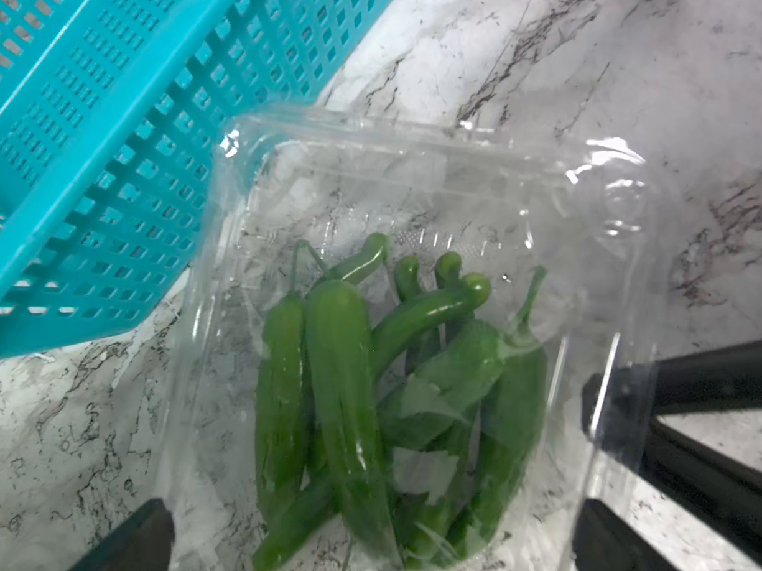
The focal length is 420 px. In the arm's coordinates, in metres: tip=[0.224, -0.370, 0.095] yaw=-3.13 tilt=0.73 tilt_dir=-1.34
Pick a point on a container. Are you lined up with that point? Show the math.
Container: at (326, 178)
Going straight down, the gripper lands at: (399, 460)
Gap right in the image ≈ -0.031 m
Gap up in the image ≈ 0.120 m
Image right, in the arm's axes = (cos(yaw), sin(yaw)) = (cos(-3.13), sin(-3.13)) = (-1.000, -0.012)
Image up, in the arm's axes = (-sin(yaw), cos(yaw)) = (0.012, -1.000)
Move = gap right · image right + gap up · image up = -0.031 · (-1.000, -0.012) + 0.120 · (0.012, -1.000) = (0.032, -0.120) m
Goal = tip + move = (0.224, -0.370) + (0.032, -0.120) = (0.256, -0.490) m
Distance to move = √(0.032² + (-0.120)²) = 0.124 m
Lined up (within 0.02 m)? 0.124 ≥ 0.02, so no
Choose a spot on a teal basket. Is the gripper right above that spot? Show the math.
Teal basket: at (7, 67)
Going straight down, the gripper lands at: (399, 460)
Gap right in the image ≈ -0.251 m
Gap up in the image ≈ 0.223 m
Image right, in the arm's axes = (cos(yaw), sin(yaw)) = (cos(-3.13), sin(-3.13)) = (-1.000, -0.012)
Image up, in the arm's axes = (-sin(yaw), cos(yaw)) = (0.012, -1.000)
Move = gap right · image right + gap up · image up = -0.251 · (-1.000, -0.012) + 0.223 · (0.012, -1.000) = (0.254, -0.220) m
Goal = tip + move = (0.224, -0.370) + (0.254, -0.220) = (0.478, -0.590) m
Distance to move = √(0.254² + (-0.220)²) = 0.336 m
Lined up (within 0.02 m)? 0.336 ≥ 0.02, so no
